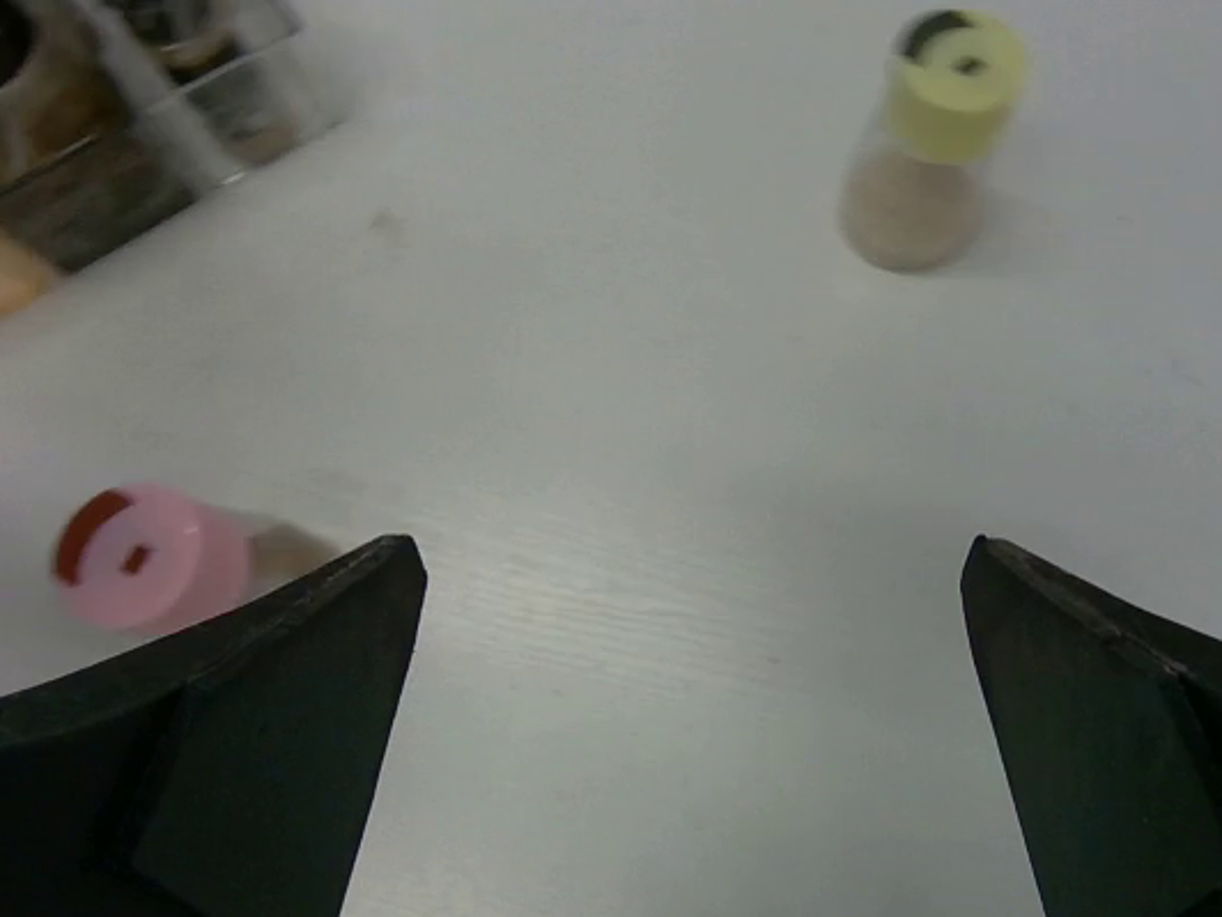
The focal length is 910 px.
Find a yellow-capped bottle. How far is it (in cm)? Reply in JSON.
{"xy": [956, 74], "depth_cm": 32.6}
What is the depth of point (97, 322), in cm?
41.7
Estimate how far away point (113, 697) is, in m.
0.080
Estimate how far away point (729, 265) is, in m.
0.420
